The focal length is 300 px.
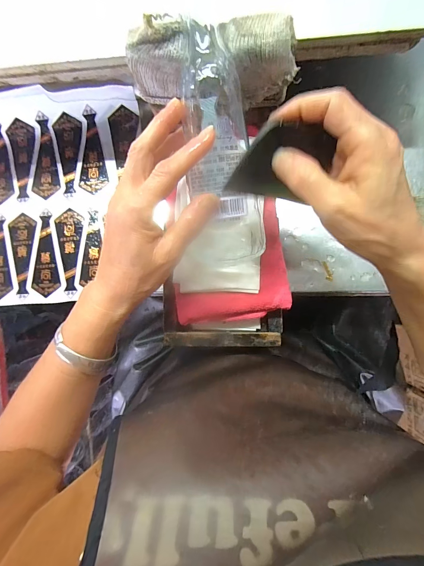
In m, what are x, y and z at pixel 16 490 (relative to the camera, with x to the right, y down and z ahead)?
(-0.146, 0.155, 0.223)

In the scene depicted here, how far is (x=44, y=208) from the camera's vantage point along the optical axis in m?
0.378

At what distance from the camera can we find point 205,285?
11.46 inches

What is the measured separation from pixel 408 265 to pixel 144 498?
0.217 m

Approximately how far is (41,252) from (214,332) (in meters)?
0.246

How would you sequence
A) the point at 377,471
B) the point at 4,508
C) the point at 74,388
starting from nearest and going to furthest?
the point at 377,471 → the point at 4,508 → the point at 74,388

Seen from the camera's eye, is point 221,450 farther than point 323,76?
No

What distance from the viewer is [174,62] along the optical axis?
22.6 centimetres

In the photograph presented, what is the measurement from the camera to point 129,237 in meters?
0.213

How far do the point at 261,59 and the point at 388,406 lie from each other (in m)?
0.467

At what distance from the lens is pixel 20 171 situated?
38.7 centimetres

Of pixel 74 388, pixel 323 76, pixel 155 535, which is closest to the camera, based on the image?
pixel 155 535

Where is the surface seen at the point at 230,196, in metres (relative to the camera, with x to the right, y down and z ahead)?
(0.014, -0.066, 0.227)

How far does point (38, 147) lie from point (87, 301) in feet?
0.904

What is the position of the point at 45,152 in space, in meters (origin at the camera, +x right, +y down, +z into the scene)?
(-0.220, -0.171, 0.387)

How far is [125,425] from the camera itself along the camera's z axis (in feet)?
0.711

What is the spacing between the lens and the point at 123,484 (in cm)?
17.9

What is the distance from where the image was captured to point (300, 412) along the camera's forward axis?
9.58 inches

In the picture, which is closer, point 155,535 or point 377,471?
point 155,535

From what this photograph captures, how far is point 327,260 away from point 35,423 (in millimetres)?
325

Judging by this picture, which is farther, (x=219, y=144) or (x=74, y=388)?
(x=74, y=388)

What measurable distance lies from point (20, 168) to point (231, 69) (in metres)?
0.318

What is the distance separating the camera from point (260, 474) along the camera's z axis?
0.607 ft
